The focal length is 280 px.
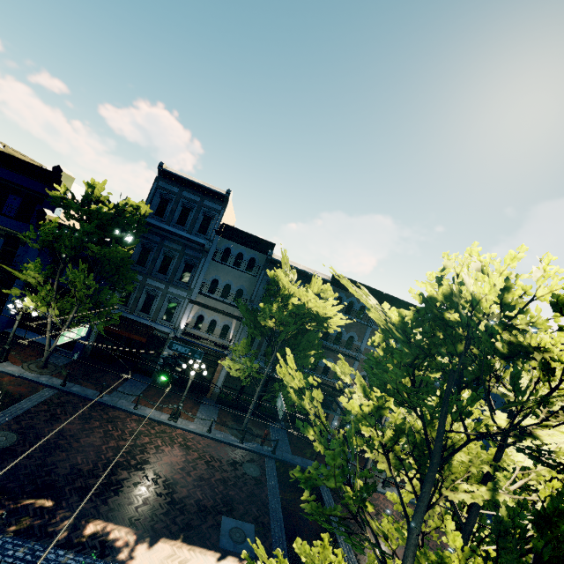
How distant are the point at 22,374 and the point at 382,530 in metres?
18.5

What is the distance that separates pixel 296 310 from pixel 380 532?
386 inches

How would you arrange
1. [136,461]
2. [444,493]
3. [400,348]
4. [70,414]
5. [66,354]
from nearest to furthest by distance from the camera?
[400,348], [444,493], [136,461], [70,414], [66,354]

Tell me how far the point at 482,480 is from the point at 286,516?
34.7 ft

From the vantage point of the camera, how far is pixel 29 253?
18844mm

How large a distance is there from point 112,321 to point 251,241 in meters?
10.5

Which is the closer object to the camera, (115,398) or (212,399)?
(115,398)

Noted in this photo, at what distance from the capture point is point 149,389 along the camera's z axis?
729 inches

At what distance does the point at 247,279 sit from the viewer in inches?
826

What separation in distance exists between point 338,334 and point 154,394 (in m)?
13.5

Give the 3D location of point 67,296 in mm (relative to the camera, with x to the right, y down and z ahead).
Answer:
(-13602, 922, 17875)

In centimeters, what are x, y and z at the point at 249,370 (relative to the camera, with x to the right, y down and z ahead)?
(-177, 487, 1551)

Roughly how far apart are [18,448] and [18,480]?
169 cm

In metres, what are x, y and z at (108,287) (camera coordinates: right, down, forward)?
(-9.85, 0.33, 16.05)

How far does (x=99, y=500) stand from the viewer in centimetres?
992

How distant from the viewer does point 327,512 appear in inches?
152

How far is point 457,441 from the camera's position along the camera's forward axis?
16.6 feet

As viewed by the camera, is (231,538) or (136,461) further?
(136,461)

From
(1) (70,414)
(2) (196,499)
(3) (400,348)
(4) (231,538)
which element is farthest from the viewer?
(1) (70,414)

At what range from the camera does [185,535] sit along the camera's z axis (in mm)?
9898

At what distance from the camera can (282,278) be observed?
47.2 feet

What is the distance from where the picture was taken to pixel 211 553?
960cm
